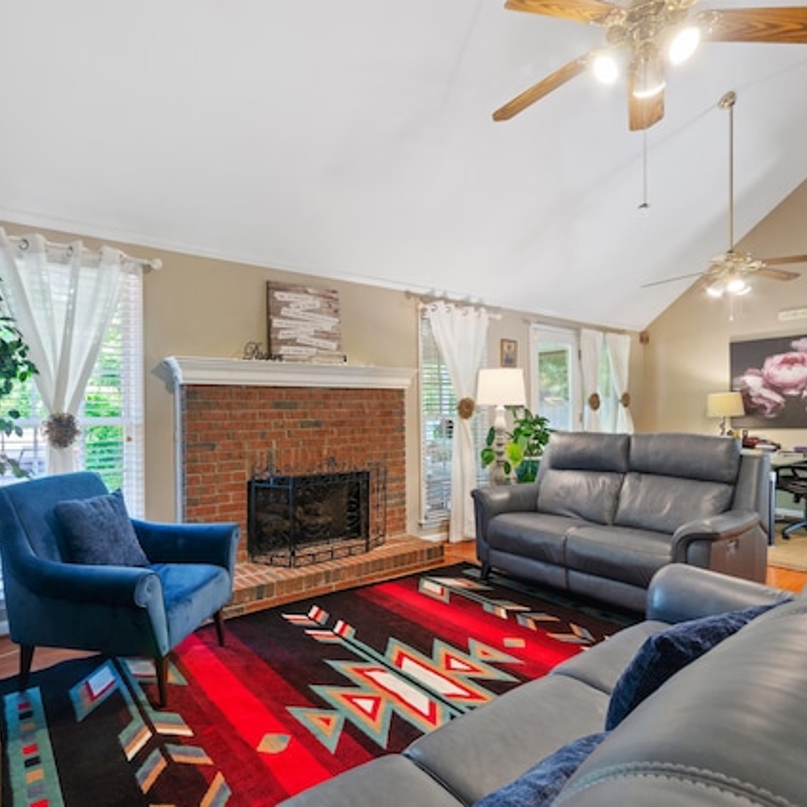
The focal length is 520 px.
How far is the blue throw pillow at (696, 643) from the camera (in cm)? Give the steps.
Edges: (609, 730), (787, 600)
Real size ≈ 33.2 cm
Size in pixels = √((787 − 609)² + (730 − 600)²) = 220 px
Depth = focal length × real size / size in pixels = 520 × 33.2 / 220 = 78.5 cm
